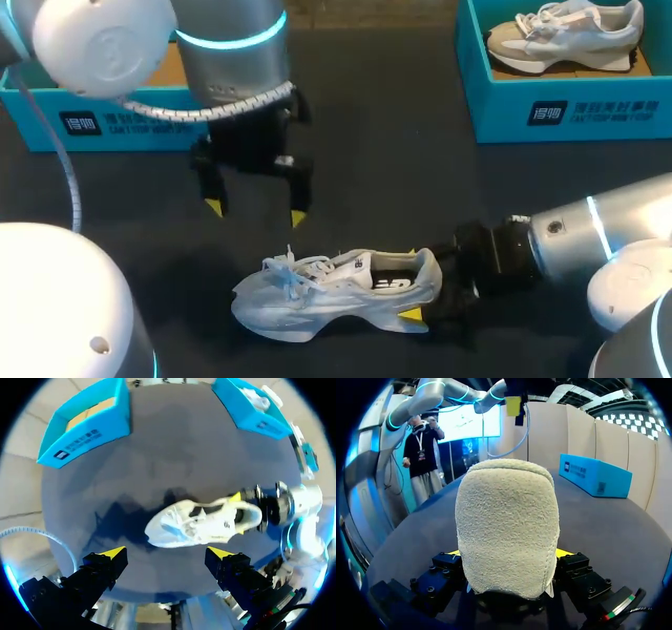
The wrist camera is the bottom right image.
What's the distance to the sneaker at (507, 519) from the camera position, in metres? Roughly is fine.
0.05 m

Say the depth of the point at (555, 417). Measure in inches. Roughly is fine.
49 in

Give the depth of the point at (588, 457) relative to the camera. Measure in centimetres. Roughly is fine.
155 cm

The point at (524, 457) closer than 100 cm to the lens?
no

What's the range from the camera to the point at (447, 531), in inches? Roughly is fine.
8 in

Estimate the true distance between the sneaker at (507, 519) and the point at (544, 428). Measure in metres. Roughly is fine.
1.95 m

